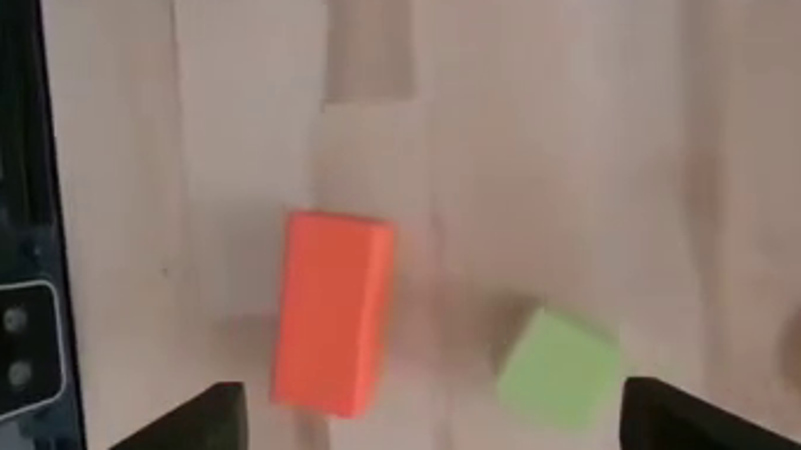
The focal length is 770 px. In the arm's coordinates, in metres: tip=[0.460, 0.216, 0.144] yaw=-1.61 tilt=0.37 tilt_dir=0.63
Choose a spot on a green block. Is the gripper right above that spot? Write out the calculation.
Green block: at (561, 368)
Where the gripper would land: (511, 305)
Gap right in the image ~ 0.016 m
Gap up in the image ~ -0.015 m
Image right, in the arm's axes = (cos(yaw), sin(yaw)) = (cos(-1.61), sin(-1.61)) = (-0.039, -0.999)
Image up, in the arm's axes = (-sin(yaw), cos(yaw)) = (0.999, -0.039)
Move = gap right * image right + gap up * image up = 0.016 * (-0.039, -0.999) + (-0.015) * (0.999, -0.039) = (-0.016, -0.015) m
New position = tip + move = (0.460, 0.216) + (-0.016, -0.015) = (0.444, 0.201) m
Length of the move = sqrt((-0.016)**2 + (-0.015)**2) = 0.022 m
Lined up (within 0.02 m)? 0.022 >= 0.02, so no
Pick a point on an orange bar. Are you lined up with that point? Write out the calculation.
Orange bar: at (338, 262)
Where the gripper would land: (511, 305)
Gap right in the image ~ -0.052 m
Gap up in the image ~ 0.015 m
Image right, in the arm's axes = (cos(yaw), sin(yaw)) = (cos(-1.61), sin(-1.61)) = (-0.039, -0.999)
Image up, in the arm's axes = (-sin(yaw), cos(yaw)) = (0.999, -0.039)
Move = gap right * image right + gap up * image up = -0.052 * (-0.039, -0.999) + 0.015 * (0.999, -0.039) = (0.017, 0.051) m
New position = tip + move = (0.460, 0.216) + (0.017, 0.051) = (0.477, 0.267) m
Length of the move = sqrt(0.017**2 + 0.051**2) = 0.054 m
Lined up (within 0.02 m)? 0.054 >= 0.02, so no
